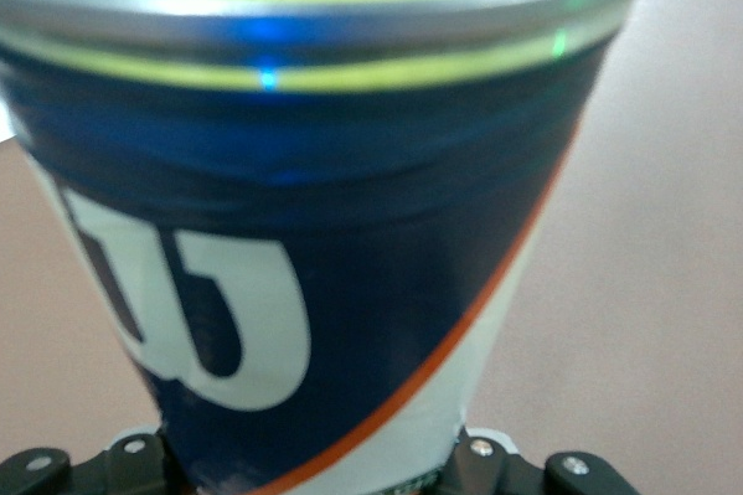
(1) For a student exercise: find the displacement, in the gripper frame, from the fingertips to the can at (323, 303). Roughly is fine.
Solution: 1 cm right, 6 cm up, 10 cm back
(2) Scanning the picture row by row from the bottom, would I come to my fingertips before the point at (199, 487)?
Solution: no
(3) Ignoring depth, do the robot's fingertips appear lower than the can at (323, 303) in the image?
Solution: yes
